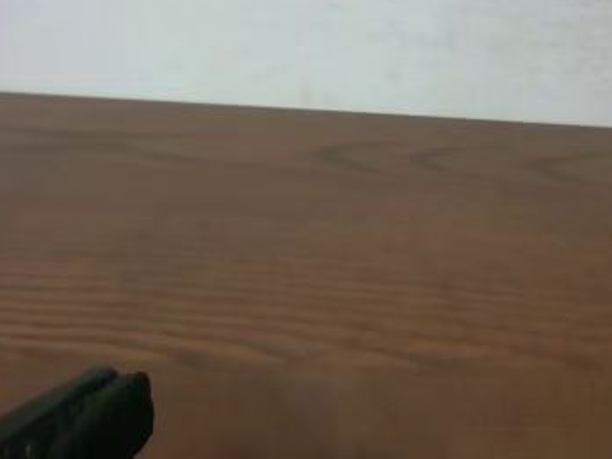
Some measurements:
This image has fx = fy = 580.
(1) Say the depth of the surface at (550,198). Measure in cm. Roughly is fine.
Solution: 47
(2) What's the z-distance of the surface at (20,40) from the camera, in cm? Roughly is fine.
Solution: 61
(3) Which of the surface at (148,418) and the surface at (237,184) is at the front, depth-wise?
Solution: surface at (148,418)
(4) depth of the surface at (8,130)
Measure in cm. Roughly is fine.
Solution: 57
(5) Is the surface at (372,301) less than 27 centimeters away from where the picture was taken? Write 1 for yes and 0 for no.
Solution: 0
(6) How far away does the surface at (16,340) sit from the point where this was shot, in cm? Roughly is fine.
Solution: 35
